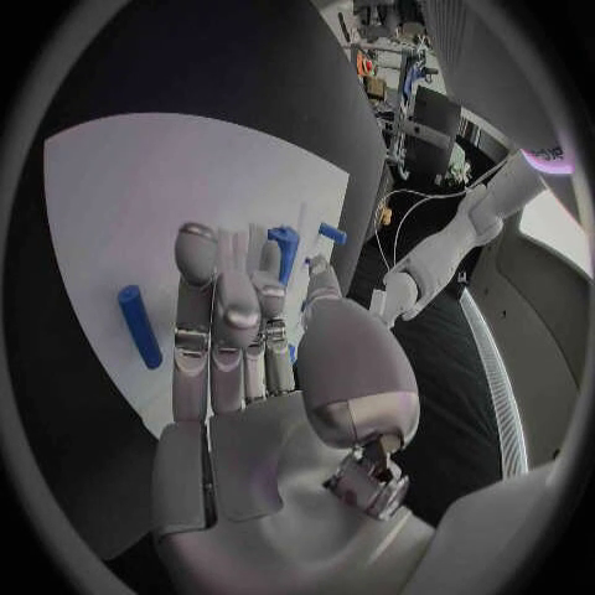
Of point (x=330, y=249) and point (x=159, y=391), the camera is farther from point (x=330, y=249).
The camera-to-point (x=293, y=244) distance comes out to 0.16 m.
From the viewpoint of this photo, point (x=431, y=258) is 0.31 m away.
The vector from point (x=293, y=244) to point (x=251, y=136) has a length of 0.09 m.
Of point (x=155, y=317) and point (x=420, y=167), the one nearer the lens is point (x=155, y=317).
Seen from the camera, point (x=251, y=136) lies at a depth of 0.11 m.
